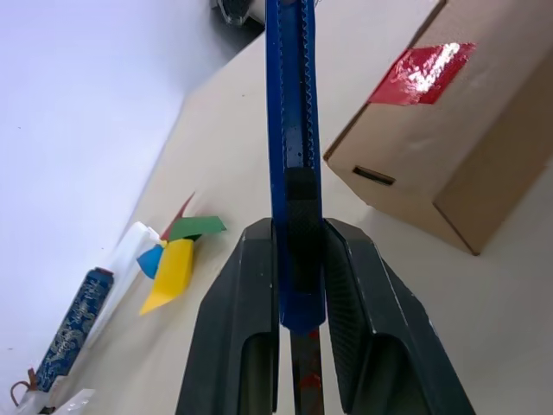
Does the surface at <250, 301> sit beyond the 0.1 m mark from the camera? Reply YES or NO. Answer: NO.
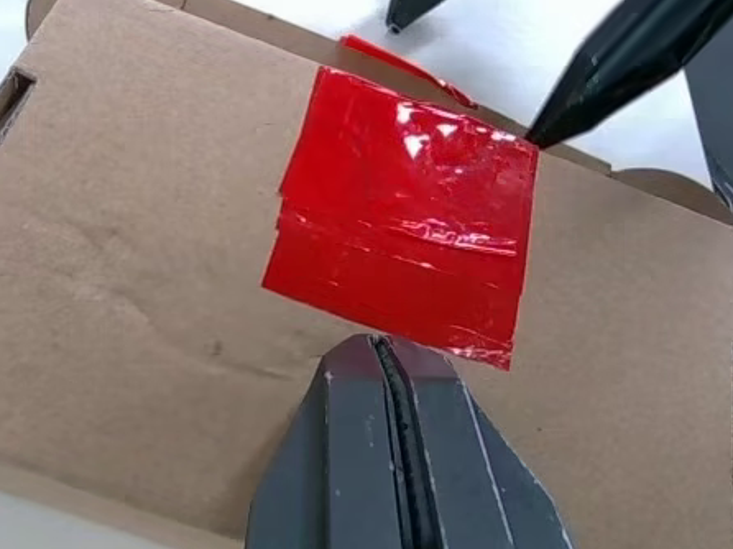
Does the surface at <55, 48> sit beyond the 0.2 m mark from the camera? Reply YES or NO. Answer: NO.
